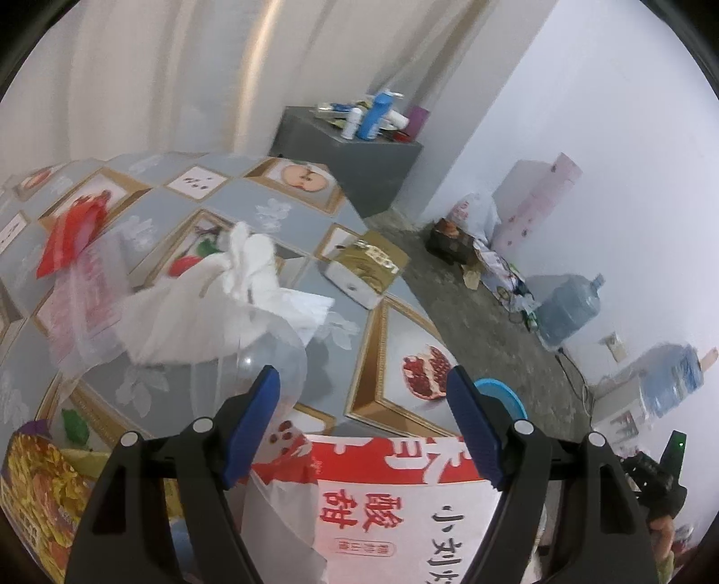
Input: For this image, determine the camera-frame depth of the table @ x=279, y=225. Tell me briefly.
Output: It's 28.0 centimeters away.
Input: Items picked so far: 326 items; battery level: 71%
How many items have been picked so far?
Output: So far, 326 items have been picked.
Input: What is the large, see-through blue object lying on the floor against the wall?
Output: A water jug
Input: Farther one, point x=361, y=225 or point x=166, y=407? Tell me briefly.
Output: The farther one is point x=361, y=225.
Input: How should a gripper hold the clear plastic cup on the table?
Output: Gently, so it isn't crushed
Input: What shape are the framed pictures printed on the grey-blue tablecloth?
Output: Four-sided, like rectangles or diamonds
